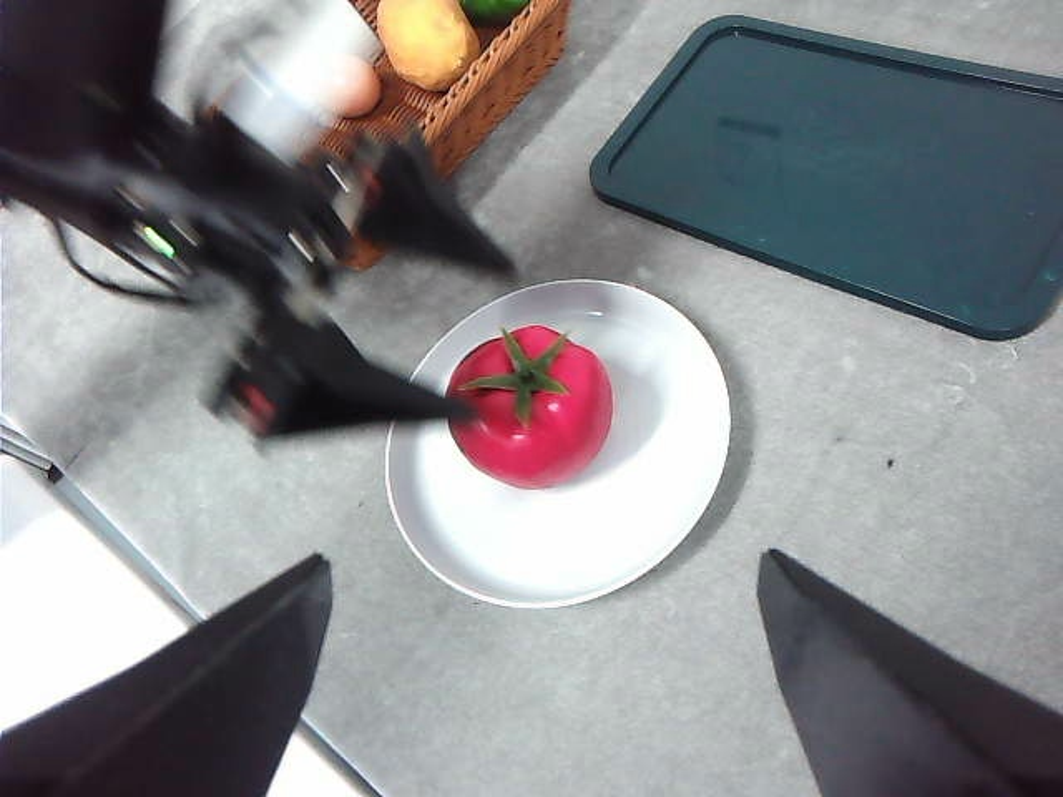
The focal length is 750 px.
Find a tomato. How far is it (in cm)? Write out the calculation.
Position in the image: (532, 405)
Edges: (455, 368), (603, 443)
Apparent span = √((603 - 455)² + (443 - 368)²) = 166 px
Real span ≈ 7.9 cm
Depth = focal length · real span / apparent span = 750 · 7.9 / 166 = 35.7 cm
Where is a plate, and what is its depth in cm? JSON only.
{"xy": [640, 482], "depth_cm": 37.2}
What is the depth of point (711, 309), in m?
0.410
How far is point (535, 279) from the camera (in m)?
0.458
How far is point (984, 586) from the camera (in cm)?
31.0
